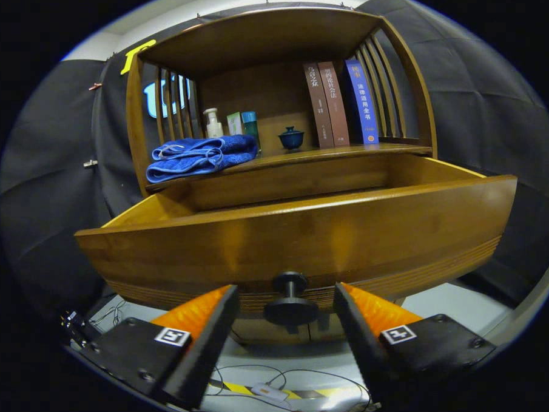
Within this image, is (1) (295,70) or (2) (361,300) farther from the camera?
(1) (295,70)

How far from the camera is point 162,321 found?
0.260 ft

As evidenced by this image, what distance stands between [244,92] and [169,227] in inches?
23.56

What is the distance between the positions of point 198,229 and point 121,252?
0.119 m

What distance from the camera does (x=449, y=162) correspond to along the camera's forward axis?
592mm

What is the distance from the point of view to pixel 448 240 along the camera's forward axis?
12.8 cm

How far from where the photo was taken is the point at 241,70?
0.510m

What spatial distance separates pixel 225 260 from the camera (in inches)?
5.84

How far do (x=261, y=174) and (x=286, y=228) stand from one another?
31.1 centimetres

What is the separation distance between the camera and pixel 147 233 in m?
0.147

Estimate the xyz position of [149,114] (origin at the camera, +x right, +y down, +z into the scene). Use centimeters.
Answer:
(-70.5, -58.0, 82.7)

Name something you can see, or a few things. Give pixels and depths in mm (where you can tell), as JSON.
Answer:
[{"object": "cabinet", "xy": [282, 37]}, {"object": "knob", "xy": [290, 299]}, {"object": "small blue cup", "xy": [292, 139], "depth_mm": 483}, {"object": "drawer", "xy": [295, 233], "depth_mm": 136}, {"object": "folded blue towel", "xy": [201, 157], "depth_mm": 297}]

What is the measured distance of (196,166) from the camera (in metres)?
0.300

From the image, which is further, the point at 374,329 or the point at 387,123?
the point at 387,123

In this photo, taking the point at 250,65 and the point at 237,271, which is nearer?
the point at 237,271

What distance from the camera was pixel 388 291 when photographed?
0.138 m

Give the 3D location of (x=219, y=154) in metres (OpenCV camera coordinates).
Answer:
(-0.088, -0.093, 0.295)

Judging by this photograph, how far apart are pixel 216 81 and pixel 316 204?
67.1 centimetres
